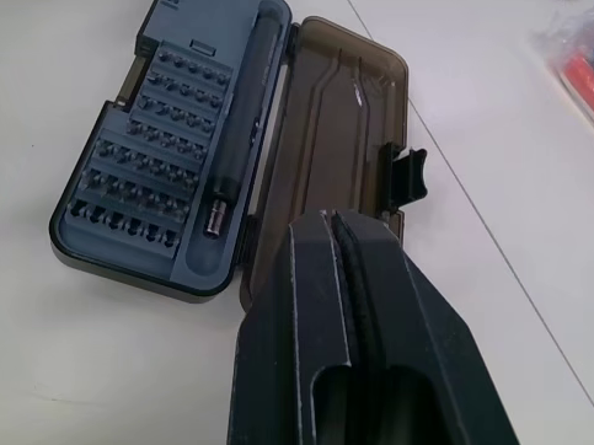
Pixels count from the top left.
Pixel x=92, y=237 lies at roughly 8 inches from the camera.
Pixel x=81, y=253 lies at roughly 8 inches from the camera.
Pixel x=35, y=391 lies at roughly 7 inches from the camera.
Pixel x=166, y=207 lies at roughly 9 inches from the camera.
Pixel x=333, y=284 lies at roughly 3 inches from the camera.
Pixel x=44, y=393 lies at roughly 7 inches from the camera.
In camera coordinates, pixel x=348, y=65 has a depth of 13 inches.
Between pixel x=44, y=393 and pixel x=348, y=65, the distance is 11 inches.
